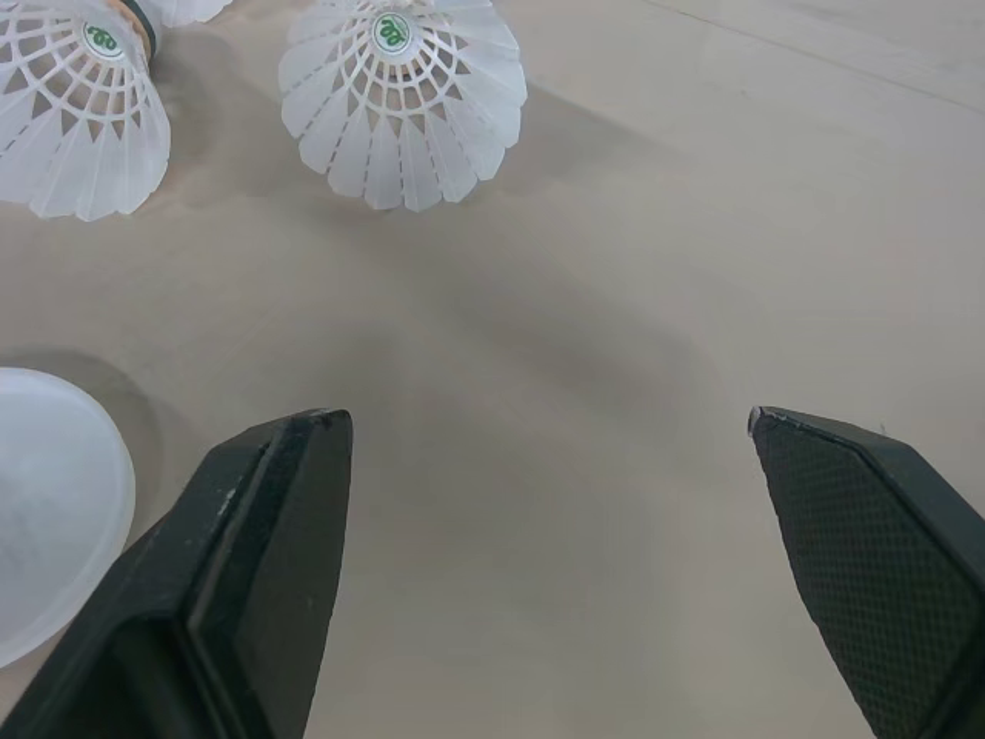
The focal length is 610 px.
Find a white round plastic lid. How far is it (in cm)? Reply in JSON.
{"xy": [66, 468], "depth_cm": 13.1}
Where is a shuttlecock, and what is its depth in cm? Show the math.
Location: (405, 91)
Edge pixels: (283, 105), (520, 105)
Apparent size = 520 - 283 = 237 px
Actual size ≈ 6.9 cm
Depth = focal length * actual size / apparent size = 610 * 6.9 / 237 = 17.8 cm
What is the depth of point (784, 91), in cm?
20.7
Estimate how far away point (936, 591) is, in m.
0.06
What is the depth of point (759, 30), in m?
0.22
